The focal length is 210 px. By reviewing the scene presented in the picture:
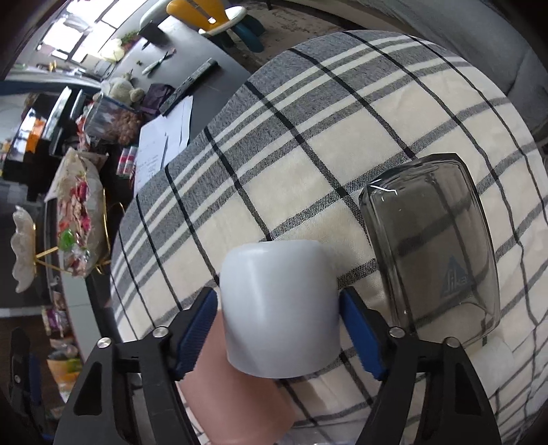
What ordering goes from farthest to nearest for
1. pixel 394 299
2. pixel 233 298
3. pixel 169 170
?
pixel 169 170 → pixel 394 299 → pixel 233 298

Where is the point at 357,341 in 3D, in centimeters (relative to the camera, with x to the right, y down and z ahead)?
(3.6, 4.8, 8.2)

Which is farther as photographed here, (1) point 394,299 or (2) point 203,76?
(2) point 203,76

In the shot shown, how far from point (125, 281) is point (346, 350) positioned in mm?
272

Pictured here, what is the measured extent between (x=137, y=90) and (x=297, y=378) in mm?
695

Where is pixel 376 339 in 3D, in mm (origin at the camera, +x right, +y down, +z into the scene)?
(39, 40, 68)

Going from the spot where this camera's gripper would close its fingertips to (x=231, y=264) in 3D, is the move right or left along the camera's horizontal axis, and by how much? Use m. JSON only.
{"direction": "left", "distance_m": 0.024}

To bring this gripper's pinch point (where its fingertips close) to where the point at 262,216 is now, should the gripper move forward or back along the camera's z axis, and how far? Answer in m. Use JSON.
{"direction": "forward", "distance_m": 0.028}

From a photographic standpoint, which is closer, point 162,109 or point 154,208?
point 154,208

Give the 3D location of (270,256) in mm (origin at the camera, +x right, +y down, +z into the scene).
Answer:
(-3, 10, 96)

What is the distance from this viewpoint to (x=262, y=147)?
0.524ft

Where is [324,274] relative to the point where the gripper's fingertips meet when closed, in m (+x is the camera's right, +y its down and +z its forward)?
(0.022, -0.017, -0.028)

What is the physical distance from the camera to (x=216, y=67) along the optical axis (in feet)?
1.014

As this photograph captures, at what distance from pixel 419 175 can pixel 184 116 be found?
382 mm

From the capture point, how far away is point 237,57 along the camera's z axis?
0.800 metres

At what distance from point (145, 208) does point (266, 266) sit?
0.195m

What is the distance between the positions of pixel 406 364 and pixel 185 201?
0.203m

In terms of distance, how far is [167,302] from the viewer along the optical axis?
0.633 ft

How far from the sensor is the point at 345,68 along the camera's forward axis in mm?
136

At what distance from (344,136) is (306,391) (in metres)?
0.205

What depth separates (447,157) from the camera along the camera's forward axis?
109 mm

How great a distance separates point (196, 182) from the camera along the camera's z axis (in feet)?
0.599

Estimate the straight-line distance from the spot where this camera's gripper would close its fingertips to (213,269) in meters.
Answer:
0.070

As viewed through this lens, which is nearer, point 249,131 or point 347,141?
point 347,141

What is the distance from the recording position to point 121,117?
33.7cm

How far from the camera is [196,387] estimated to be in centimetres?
10.3

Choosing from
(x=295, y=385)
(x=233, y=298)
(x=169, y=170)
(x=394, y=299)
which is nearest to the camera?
(x=233, y=298)
